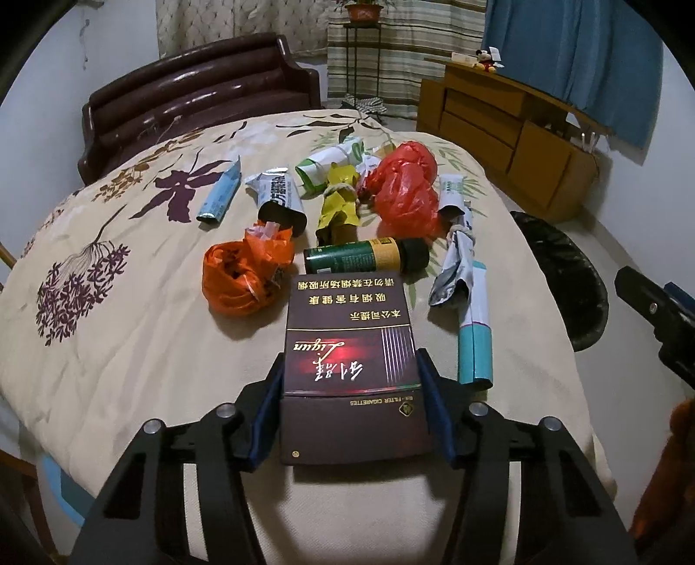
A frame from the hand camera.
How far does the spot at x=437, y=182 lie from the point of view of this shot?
The camera is 0.227 meters from the spot at x=437, y=182.
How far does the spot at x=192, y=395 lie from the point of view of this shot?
The camera is 0.109 meters from the spot at x=192, y=395.
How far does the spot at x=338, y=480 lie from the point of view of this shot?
The camera is 0.091 meters from the spot at x=338, y=480.
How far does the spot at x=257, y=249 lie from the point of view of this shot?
The camera is 0.123 meters from the spot at x=257, y=249.
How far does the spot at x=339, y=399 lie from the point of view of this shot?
The camera is 0.093 meters from the spot at x=339, y=399.
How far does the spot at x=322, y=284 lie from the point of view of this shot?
The camera is 0.126 meters from the spot at x=322, y=284.
